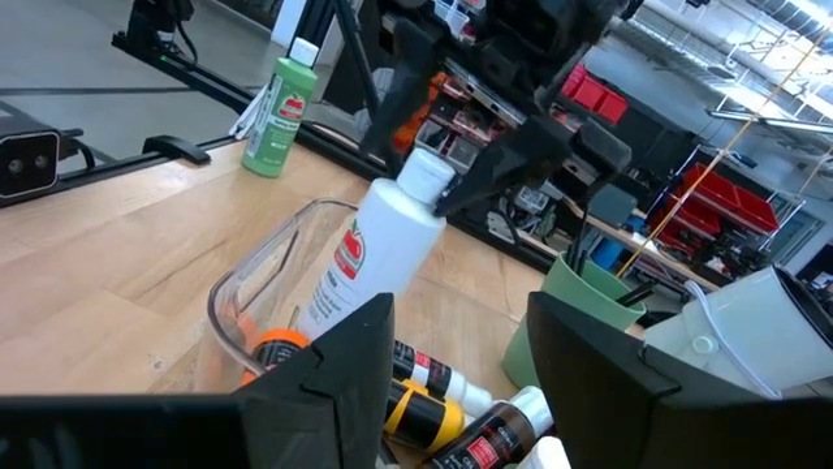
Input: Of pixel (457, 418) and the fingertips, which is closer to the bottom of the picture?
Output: pixel (457, 418)
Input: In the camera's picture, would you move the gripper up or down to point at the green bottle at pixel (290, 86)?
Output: up
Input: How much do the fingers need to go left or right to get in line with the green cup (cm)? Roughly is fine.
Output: right 13 centimetres
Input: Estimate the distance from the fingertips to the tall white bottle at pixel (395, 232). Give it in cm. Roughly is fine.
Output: 14 centimetres
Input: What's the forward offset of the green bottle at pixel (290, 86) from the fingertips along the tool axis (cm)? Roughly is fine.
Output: 40 centimetres
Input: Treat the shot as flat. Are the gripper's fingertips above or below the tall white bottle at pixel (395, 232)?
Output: below
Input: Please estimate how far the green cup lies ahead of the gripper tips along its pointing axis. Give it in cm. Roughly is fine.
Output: 21 centimetres
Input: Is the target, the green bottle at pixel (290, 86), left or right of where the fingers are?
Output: left
